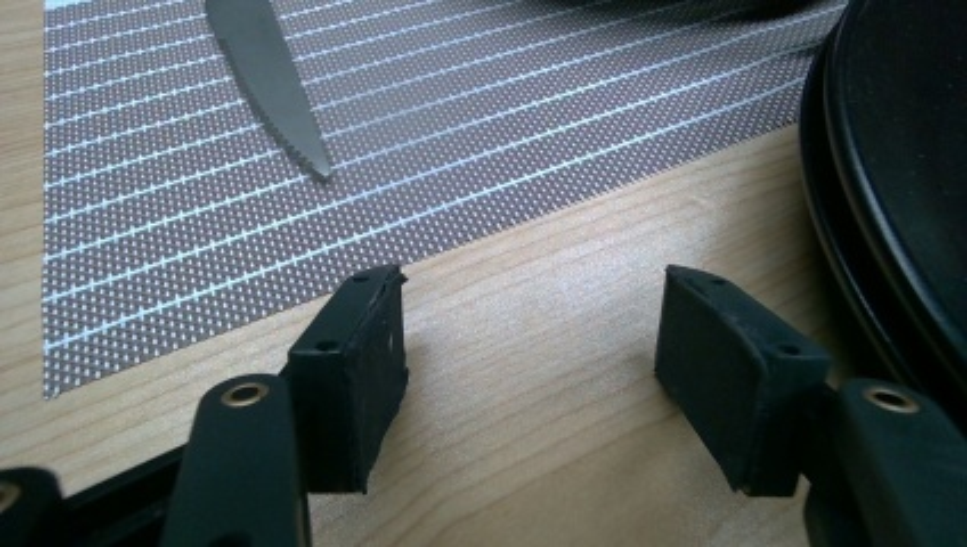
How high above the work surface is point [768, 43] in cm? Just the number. 0.0
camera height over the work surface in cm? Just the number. 10.1
